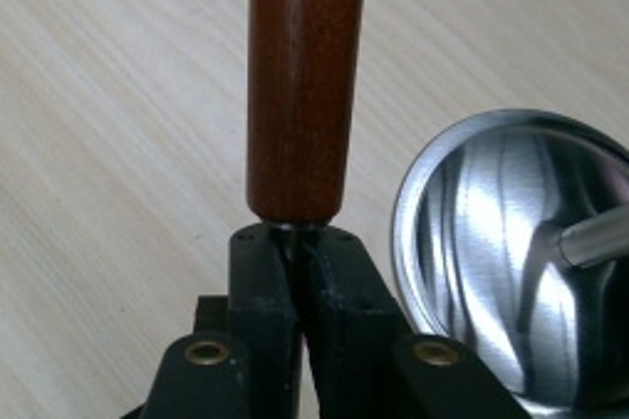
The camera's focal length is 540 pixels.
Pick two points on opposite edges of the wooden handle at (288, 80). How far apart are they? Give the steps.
Physical size ~ 1.6 cm
Edges: (250, 80), (352, 82)
Apparent size = sqrt((352 - 250)**2 + (82 - 80)**2) = 102 px
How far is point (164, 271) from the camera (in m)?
0.223
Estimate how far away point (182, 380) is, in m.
0.066
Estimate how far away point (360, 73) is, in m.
0.260
